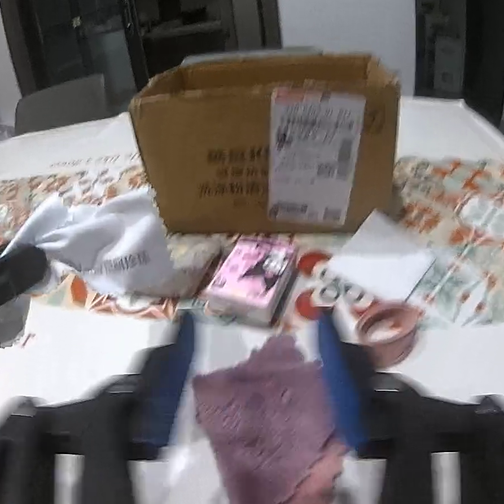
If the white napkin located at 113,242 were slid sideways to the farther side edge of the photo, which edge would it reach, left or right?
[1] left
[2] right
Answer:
[2] right
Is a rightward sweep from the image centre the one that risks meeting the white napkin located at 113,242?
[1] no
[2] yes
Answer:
[1] no
